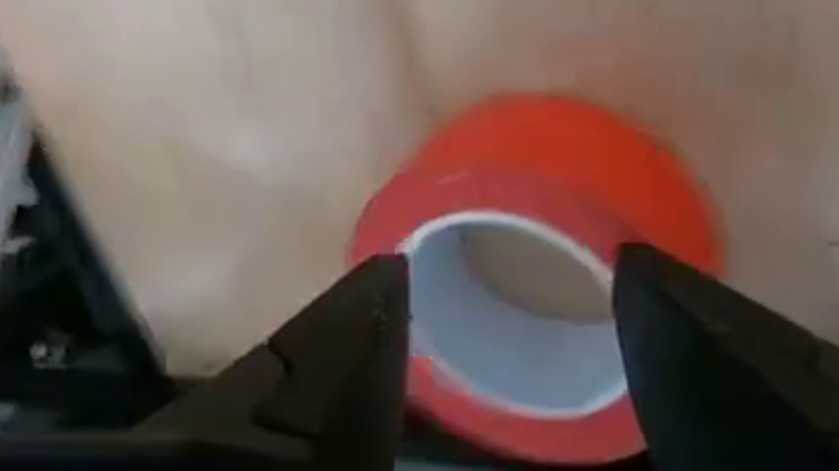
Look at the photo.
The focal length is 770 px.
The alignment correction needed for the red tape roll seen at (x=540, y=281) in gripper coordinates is 10 mm to the right and 21 mm down.
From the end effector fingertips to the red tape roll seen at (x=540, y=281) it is 40 mm.
